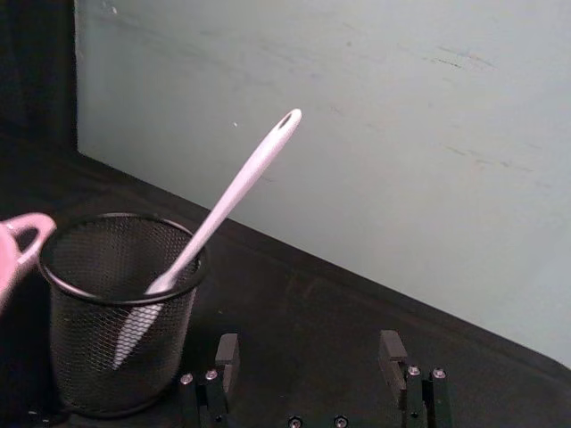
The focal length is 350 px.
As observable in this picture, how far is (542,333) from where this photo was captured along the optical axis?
70.5cm

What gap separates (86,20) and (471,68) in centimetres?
80.2

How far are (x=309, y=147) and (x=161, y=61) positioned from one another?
0.373 meters

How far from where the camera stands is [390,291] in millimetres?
419

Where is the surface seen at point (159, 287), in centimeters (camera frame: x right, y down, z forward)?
(-8.3, 4.8, 23.1)

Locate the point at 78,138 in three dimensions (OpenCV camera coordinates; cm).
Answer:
(-53.4, -19.7, 90.0)

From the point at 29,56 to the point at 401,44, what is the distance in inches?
30.44

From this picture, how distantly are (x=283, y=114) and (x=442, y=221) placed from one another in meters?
0.380

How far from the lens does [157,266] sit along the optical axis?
25.7 centimetres

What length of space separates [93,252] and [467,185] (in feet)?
2.069

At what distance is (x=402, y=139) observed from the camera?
0.655m

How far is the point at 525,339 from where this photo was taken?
2.362 ft

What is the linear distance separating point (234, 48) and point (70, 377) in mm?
648

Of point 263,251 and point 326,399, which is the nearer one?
point 326,399

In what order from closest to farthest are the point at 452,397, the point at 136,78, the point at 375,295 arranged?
the point at 452,397 → the point at 375,295 → the point at 136,78

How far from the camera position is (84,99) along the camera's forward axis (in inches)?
33.58

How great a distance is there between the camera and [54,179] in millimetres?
437

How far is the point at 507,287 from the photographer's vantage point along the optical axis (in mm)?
693

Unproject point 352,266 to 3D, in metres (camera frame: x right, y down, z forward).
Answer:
(0.152, 0.115, 0.786)

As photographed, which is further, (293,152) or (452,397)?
(293,152)

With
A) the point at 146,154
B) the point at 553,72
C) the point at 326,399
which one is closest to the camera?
the point at 326,399

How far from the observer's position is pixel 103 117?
855 mm

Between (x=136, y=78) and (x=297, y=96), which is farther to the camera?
(x=136, y=78)
